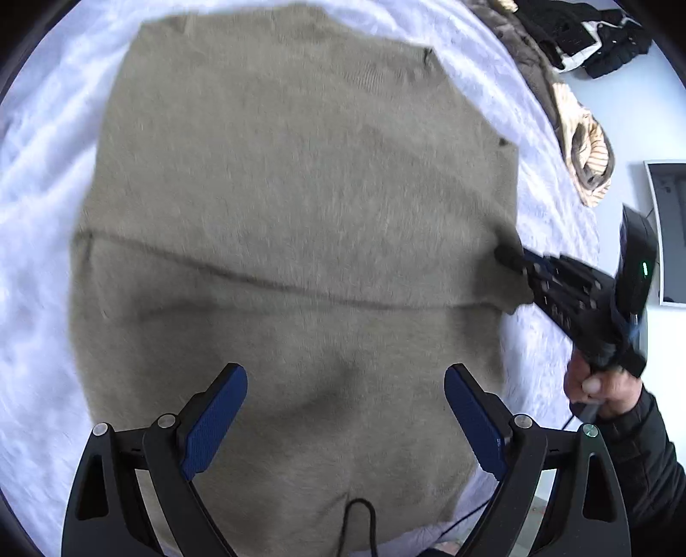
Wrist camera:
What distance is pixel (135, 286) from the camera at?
12.8 cm
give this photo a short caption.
folding a sweater with hand-held grippers.
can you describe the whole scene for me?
an olive-grey sweater is spread out on a pale, fluffy bedspread, with its lower part folded up. on the right, a hand in a dark sleeve holds a black gripper that is pinching the fabric, and another gripper's dark jaws with blue pads show at the bottom. more clothes lie near the top right corner.
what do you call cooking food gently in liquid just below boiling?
simmering
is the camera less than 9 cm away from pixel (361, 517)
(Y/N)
N
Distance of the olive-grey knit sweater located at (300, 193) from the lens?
17.2 cm
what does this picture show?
a hand-held black gripper is pinching the edge of an olive-grey garment laid out on a soft white cover.
